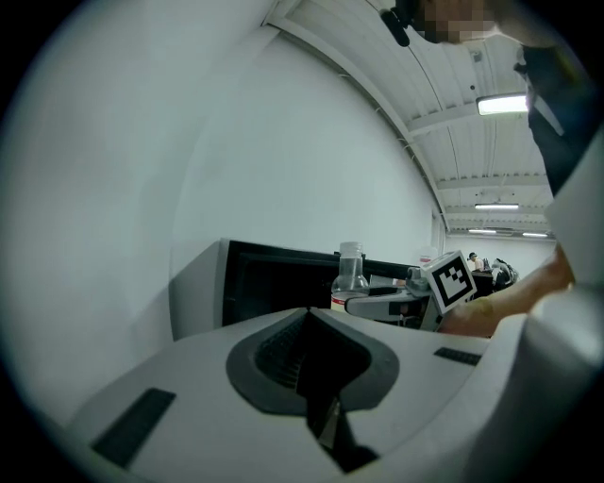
Query: Between pixel (245,289) and pixel (260,230), how much farther out is the latter? No need to be exact.
Result: It's 343mm farther away.
Query: Looking at this photo, what's the depth of pixel (405,221)? No need to be exact.
Result: Estimated at 1587mm.
Query: Can you estimate how far pixel (245,289) is from pixel (370,251)? No need to be exact.
Result: ~1080mm
Query: Which has the lower depth value, pixel (242,167) or pixel (354,203)?
Result: I'd say pixel (242,167).
Query: Is pixel (370,251) farther from the camera than pixel (251,154)? Yes or no?
Result: yes
